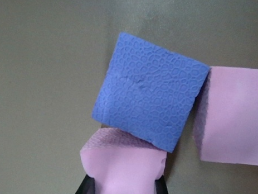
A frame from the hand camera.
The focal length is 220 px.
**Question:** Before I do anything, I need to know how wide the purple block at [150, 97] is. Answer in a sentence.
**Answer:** A grasp on the purple block at [150, 97] requires a jaw opening of about 5.7 cm.

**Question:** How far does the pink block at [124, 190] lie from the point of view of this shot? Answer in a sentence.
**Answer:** From the lens, the pink block at [124, 190] is about 14.4 cm away.

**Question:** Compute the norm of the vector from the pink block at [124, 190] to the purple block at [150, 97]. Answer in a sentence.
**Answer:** Measured in 3D, the distance from the pink block at [124, 190] to the purple block at [150, 97] is 6.4 cm.

